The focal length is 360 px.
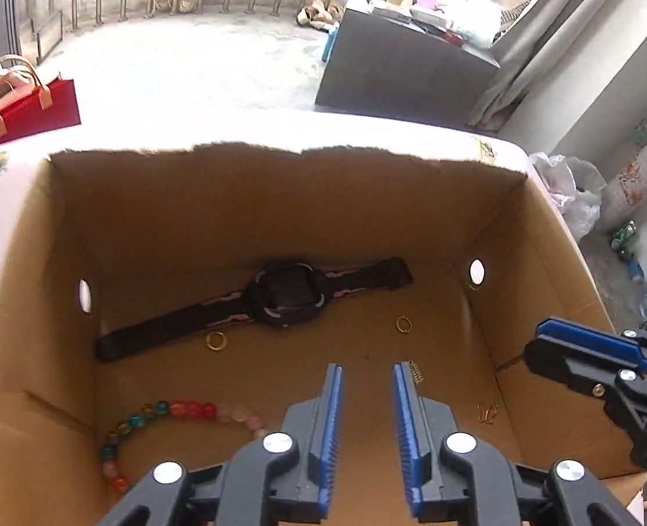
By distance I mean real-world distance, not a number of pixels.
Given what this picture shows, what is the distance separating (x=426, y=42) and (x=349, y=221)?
112.2 cm

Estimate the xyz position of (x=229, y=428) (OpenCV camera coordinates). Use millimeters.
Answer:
(-60, 99, 196)

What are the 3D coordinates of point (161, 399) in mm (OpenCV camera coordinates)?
(-103, 81, 194)

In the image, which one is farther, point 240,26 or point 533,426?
point 240,26

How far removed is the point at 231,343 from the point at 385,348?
0.109m

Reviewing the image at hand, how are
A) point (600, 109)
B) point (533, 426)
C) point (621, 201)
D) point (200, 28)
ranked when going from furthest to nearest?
point (200, 28), point (621, 201), point (600, 109), point (533, 426)

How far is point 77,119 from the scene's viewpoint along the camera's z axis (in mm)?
825

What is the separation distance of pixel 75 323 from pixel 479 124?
5.487 ft

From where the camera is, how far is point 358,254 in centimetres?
26.2

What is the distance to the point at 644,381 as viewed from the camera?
0.097 metres

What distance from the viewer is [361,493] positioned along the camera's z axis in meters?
0.190

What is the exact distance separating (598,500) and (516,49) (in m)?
1.597

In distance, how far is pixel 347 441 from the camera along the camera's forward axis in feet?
0.681

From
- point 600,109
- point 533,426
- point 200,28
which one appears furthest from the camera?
point 200,28

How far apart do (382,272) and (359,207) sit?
0.071 m

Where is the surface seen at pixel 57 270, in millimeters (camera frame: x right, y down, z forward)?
(-141, 1, 150)

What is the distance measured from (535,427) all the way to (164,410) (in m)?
0.261

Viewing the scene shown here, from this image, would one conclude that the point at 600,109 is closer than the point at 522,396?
No

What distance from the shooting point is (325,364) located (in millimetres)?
234

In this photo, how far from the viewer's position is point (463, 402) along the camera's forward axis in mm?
241

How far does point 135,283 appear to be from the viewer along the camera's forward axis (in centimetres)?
22.1

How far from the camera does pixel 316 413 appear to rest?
0.097m

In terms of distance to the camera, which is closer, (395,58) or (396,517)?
(396,517)
